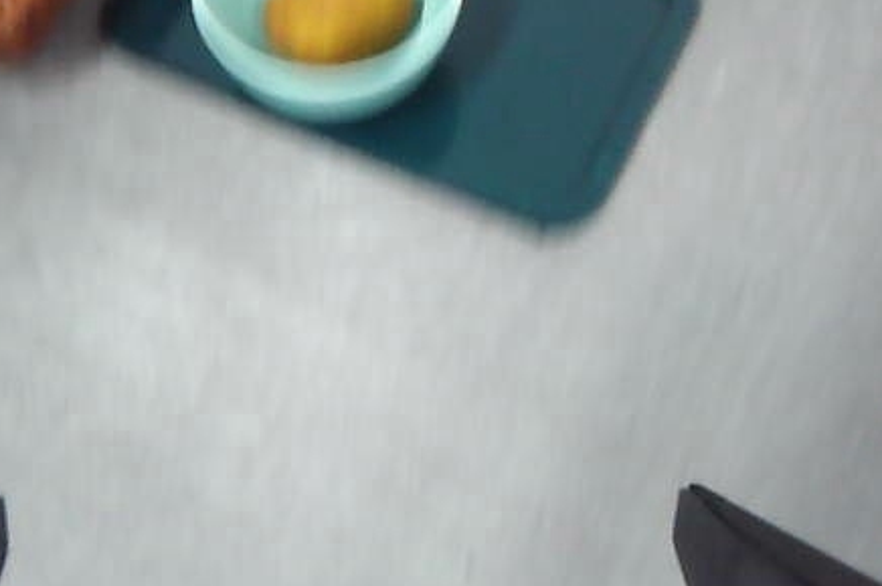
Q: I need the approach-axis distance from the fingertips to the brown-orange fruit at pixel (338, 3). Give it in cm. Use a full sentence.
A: The remaining forward travel before the fingers are even with the brown-orange fruit at pixel (338, 3) is 31.3 cm.
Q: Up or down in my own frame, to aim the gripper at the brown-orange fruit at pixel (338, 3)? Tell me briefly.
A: Go up.
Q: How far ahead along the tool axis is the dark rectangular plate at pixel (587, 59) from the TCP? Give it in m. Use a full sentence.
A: Depth-wise, along the approach, the dark rectangular plate at pixel (587, 59) lies in front of the fingers by 0.344 m.
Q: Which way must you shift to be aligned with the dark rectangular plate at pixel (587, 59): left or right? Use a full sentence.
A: The side of the gripper that the dark rectangular plate at pixel (587, 59) is on is the right.
